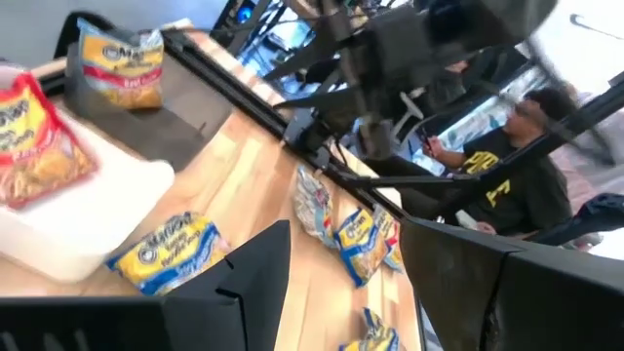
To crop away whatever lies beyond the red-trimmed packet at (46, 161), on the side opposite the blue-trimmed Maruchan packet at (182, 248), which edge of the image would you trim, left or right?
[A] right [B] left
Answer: [B] left
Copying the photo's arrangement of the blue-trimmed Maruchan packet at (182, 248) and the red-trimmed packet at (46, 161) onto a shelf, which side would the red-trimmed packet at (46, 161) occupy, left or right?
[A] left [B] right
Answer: [A] left
